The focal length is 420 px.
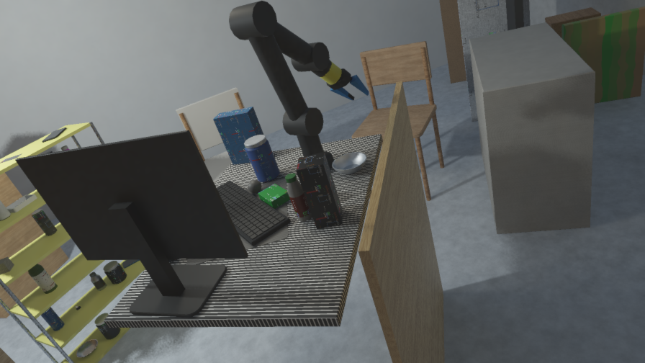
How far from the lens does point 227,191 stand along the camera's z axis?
4.767ft

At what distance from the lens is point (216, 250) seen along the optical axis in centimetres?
93.5

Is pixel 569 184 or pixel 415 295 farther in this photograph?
pixel 569 184

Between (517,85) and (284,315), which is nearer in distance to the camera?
(284,315)

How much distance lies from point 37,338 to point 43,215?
2.046ft

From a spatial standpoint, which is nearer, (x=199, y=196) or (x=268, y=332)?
(x=199, y=196)

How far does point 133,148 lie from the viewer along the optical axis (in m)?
0.836

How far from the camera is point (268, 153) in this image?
141.6 centimetres

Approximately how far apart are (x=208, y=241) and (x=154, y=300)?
10.41 inches

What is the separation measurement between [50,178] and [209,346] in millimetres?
1333

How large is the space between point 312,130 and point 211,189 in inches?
21.94

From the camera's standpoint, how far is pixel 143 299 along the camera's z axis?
1061 millimetres

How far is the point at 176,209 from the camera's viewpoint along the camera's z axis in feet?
2.947

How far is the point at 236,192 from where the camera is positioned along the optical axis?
1.418 meters

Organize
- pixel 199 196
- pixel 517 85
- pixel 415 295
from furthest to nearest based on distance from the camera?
pixel 517 85 → pixel 415 295 → pixel 199 196

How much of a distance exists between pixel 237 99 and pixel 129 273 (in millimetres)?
1261

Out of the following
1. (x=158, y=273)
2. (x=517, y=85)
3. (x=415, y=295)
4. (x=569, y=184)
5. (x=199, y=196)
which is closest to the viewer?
(x=199, y=196)

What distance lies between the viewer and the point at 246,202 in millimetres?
1339

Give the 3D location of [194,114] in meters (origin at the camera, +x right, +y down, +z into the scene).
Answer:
(-0.844, -0.438, 2.741)

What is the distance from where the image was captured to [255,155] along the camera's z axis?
4.602 feet

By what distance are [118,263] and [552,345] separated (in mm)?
2127

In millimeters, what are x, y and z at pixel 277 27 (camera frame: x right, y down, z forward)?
(-130, -447, 1208)

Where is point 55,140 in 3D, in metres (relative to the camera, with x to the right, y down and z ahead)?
(-1.267, -0.197, 1.982)
